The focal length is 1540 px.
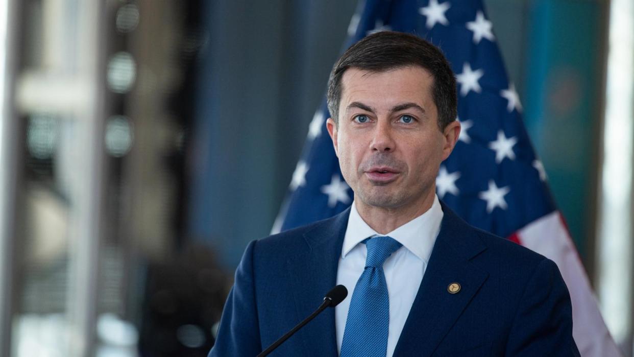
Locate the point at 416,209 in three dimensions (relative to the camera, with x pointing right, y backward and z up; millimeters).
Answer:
(225, -3480, -70)

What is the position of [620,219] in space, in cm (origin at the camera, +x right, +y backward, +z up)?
(196, -994, -26)

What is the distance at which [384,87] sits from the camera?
3.38 m

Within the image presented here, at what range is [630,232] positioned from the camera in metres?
10.0

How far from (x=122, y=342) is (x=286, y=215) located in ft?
13.7

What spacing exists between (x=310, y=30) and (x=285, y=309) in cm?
610

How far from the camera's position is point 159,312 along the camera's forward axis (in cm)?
932

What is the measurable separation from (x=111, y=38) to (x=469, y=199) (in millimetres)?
4526

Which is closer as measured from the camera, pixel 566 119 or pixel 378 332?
pixel 378 332

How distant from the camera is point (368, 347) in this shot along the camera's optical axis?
10.6 feet

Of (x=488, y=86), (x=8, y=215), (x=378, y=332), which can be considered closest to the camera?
(x=378, y=332)

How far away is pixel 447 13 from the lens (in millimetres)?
5367

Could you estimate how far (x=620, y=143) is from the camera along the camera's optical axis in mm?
9844

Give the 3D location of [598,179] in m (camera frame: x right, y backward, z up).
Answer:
(1.79, -9.84, 0.00)

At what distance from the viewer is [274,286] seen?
3.55 m

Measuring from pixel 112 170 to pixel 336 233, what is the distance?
19.3 feet

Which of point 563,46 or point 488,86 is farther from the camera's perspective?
point 563,46

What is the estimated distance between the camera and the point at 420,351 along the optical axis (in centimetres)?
313

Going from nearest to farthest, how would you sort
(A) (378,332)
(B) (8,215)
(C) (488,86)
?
(A) (378,332) < (C) (488,86) < (B) (8,215)

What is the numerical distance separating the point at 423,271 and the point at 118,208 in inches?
242

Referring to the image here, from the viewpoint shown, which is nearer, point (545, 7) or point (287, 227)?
point (287, 227)

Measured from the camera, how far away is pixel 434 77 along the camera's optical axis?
11.4 feet

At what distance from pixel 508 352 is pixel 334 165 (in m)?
2.40
